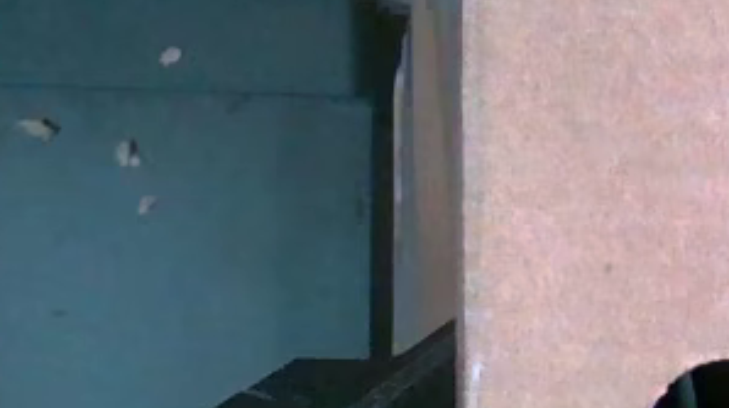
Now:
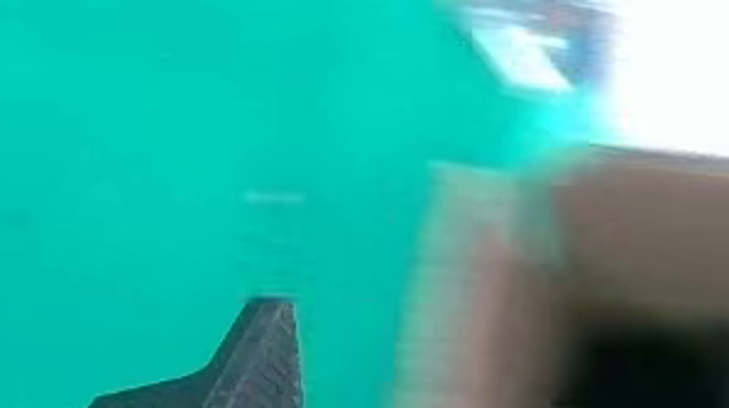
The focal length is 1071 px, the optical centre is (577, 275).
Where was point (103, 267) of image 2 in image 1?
out of view
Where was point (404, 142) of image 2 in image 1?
out of view
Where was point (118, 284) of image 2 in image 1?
out of view
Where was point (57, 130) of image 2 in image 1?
out of view
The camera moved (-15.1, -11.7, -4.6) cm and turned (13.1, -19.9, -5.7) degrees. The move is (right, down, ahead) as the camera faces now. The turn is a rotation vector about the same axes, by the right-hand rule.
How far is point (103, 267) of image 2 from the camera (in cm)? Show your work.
Same point in image 1: out of view, so can't triangulate
Depth ≈ 49.1 cm
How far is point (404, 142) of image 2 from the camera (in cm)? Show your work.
Same point in image 1: out of view, so can't triangulate
Depth ≈ 48.0 cm
